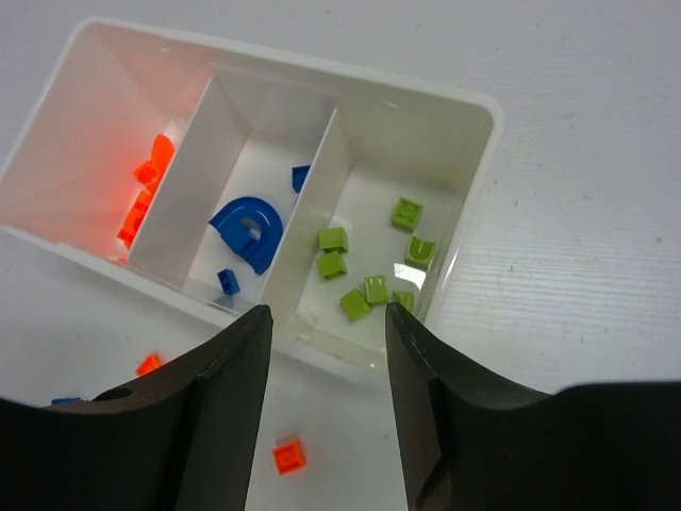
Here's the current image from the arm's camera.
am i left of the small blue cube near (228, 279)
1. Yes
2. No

2. No

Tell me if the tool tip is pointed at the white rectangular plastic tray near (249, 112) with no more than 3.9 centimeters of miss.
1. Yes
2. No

2. No

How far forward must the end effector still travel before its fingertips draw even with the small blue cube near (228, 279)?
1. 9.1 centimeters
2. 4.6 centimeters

1. 9.1 centimeters

